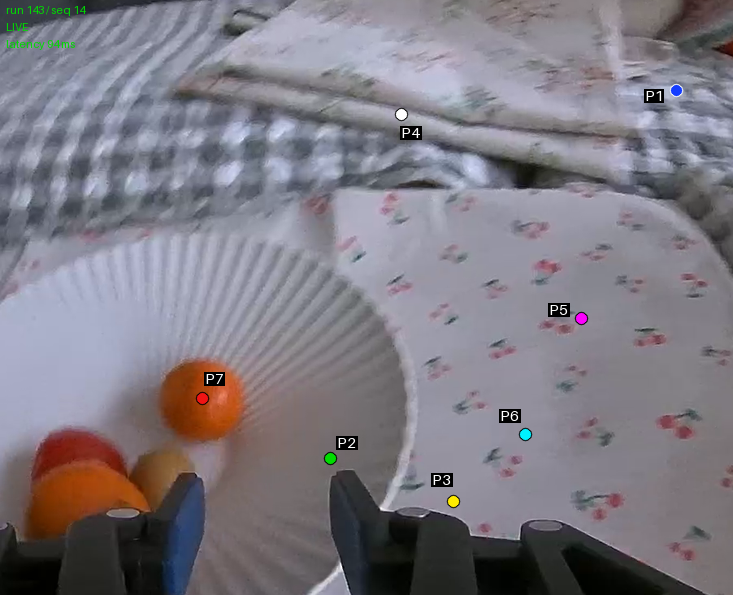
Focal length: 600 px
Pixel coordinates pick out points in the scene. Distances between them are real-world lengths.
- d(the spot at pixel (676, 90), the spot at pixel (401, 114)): 21 cm
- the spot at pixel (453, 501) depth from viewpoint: 22 cm
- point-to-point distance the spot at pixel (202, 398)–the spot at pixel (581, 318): 17 cm
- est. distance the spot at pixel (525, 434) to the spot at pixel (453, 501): 4 cm
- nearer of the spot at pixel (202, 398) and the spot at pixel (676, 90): the spot at pixel (202, 398)
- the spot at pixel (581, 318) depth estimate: 27 cm
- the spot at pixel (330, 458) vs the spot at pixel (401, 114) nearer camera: the spot at pixel (330, 458)
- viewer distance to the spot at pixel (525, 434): 23 cm
